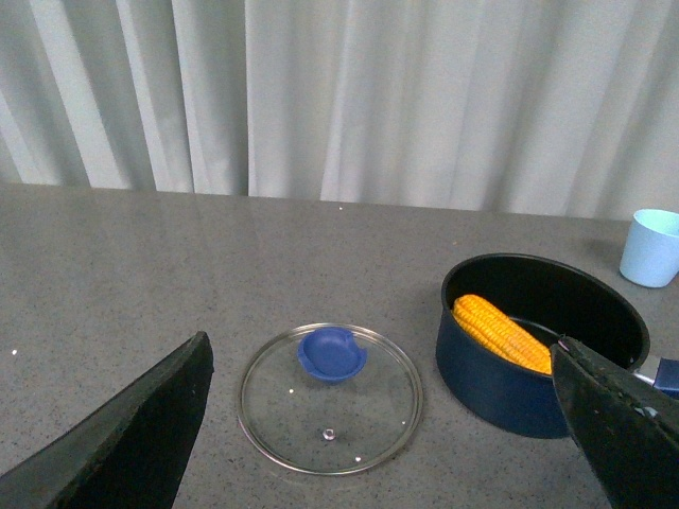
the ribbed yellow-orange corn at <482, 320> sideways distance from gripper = right by 12.4 cm
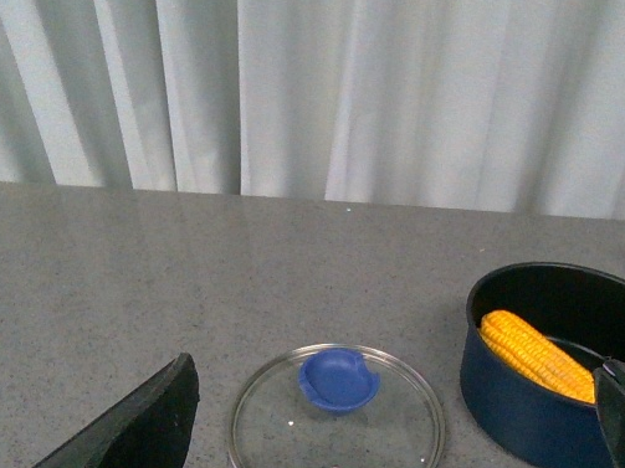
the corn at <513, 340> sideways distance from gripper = right by 12.5 cm
